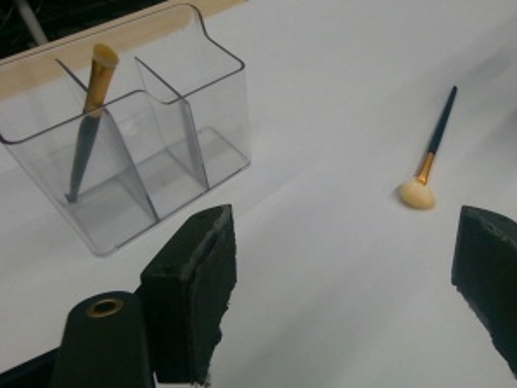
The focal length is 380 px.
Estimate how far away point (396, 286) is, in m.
0.24
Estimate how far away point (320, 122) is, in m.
0.33
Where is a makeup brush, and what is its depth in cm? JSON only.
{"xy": [415, 194], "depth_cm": 27.7}
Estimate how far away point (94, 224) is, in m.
0.22
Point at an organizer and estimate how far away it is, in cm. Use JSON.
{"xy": [172, 142], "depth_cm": 21.9}
